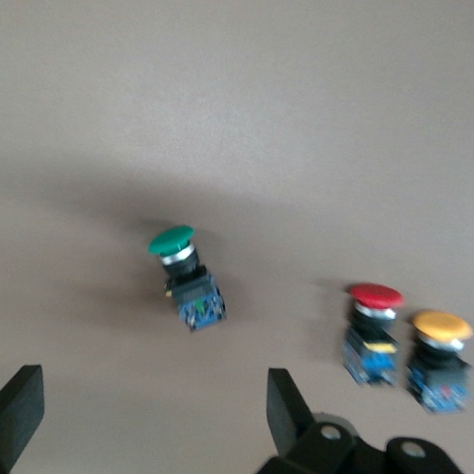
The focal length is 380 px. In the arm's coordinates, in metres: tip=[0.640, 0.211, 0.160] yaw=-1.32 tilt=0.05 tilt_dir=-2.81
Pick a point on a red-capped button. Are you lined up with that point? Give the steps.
Red-capped button: at (374, 331)
Where the gripper would land: (167, 286)
Error right in the picture ≈ 0.166 m
Error up in the picture ≈ -0.041 m
Picture right, in the arm's axes = (cos(yaw), sin(yaw)) = (cos(-1.32), sin(-1.32)) = (0.248, -0.969)
Picture up, in the arm's axes = (-sin(yaw), cos(yaw)) = (0.969, 0.248)
Move = error right * picture right + error up * picture up = 0.166 * (0.248, -0.969) + (-0.041) * (0.969, 0.248) = (0.001, -0.171) m
New position = tip + move = (0.640, 0.211) + (0.001, -0.171) = (0.641, 0.040) m
Length of the move = sqrt(0.001^2 + (-0.171)^2) = 0.171 m
Lined up (within 0.02 m)? 0.171 >= 0.02, so no
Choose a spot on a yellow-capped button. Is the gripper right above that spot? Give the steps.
Yellow-capped button: at (440, 355)
Where the gripper would land: (167, 286)
Error right in the picture ≈ 0.226 m
Error up in the picture ≈ -0.067 m
Picture right, in the arm's axes = (cos(yaw), sin(yaw)) = (cos(-1.32), sin(-1.32)) = (0.248, -0.969)
Picture up, in the arm's axes = (-sin(yaw), cos(yaw)) = (0.969, 0.248)
Move = error right * picture right + error up * picture up = 0.226 * (0.248, -0.969) + (-0.067) * (0.969, 0.248) = (-0.009, -0.236) m
New position = tip + move = (0.640, 0.211) + (-0.009, -0.236) = (0.631, -0.025) m
Length of the move = sqrt((-0.009)^2 + (-0.236)^2) = 0.236 m
Lined up (within 0.02 m)? 0.236 >= 0.02, so no
